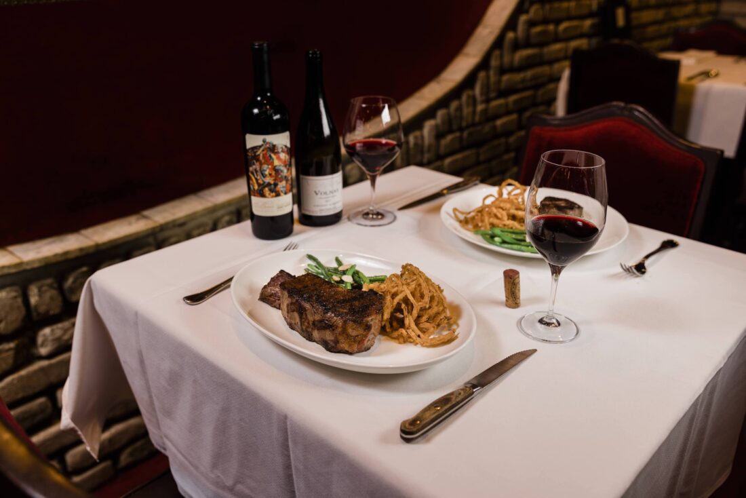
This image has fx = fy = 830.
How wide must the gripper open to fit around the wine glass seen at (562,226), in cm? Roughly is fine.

Probably around 9 centimetres.

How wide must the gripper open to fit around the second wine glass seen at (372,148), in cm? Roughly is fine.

Probably around 9 centimetres.

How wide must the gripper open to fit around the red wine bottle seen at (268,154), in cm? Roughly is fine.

Probably around 6 centimetres.

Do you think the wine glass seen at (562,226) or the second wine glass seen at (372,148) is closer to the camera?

The wine glass, by the look of it.

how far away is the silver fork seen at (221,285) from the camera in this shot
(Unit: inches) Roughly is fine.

Somewhere near 44 inches.

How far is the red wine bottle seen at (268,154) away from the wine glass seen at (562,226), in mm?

It comes to 441 millimetres.

